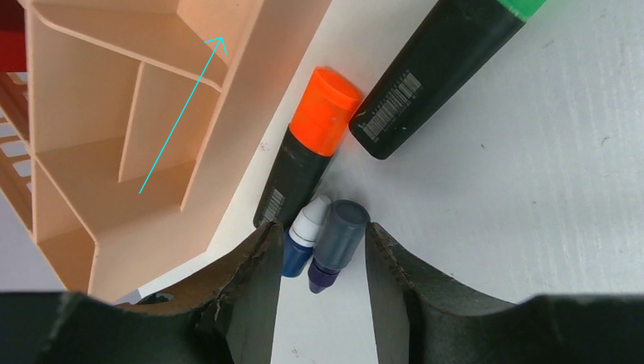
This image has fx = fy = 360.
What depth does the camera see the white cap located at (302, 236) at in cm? 18.5 cm
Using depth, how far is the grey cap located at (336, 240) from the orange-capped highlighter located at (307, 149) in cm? 4.5 cm
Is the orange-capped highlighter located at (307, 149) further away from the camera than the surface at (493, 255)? yes
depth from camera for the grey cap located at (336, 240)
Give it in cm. 17.0 cm
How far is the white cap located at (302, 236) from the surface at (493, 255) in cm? 8.9 cm
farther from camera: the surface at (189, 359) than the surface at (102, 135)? no
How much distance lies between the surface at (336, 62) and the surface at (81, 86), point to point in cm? 12.5 cm
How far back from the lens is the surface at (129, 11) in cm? 16.5 cm
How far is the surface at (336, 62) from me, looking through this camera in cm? 16.1 cm
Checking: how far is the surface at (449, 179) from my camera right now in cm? 14.4 cm
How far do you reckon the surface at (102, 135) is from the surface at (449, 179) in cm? 18.7 cm
